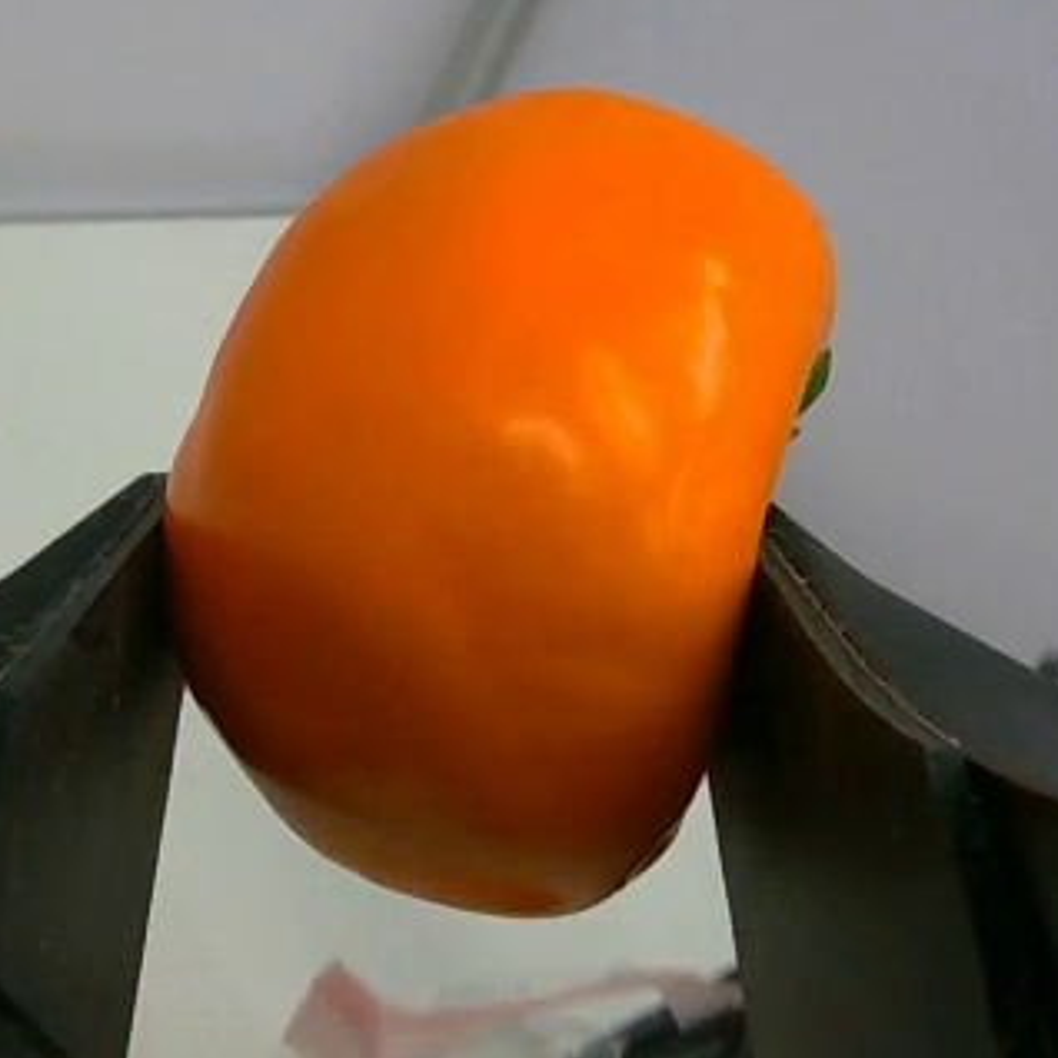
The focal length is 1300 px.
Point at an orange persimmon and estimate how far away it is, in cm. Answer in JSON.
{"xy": [497, 440], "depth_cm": 10.5}
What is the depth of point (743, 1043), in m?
0.216
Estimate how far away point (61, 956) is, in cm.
10.3
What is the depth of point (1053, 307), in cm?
64.5
